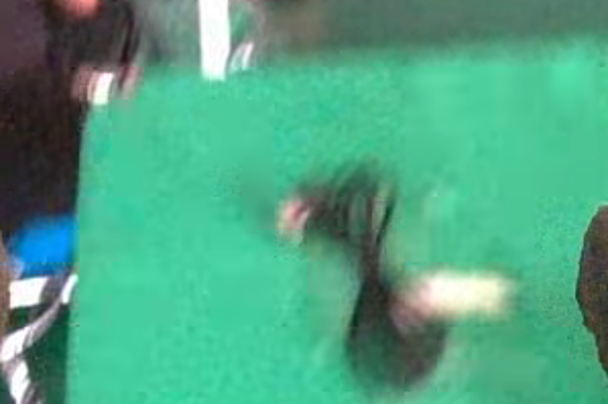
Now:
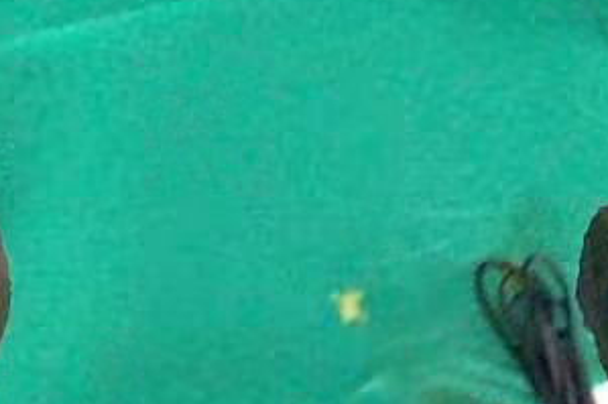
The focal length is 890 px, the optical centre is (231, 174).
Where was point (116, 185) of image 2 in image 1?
out of view
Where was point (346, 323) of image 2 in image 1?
out of view
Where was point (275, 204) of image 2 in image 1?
out of view
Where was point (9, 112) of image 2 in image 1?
out of view
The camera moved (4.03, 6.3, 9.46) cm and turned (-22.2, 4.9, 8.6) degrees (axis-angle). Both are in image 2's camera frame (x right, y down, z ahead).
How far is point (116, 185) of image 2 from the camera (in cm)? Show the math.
Match in image 1: out of view, so can't triangulate
Depth by eye ≈ 39.1 cm
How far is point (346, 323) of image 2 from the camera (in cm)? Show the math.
Match in image 1: out of view, so can't triangulate
Depth by eye ≈ 35.4 cm
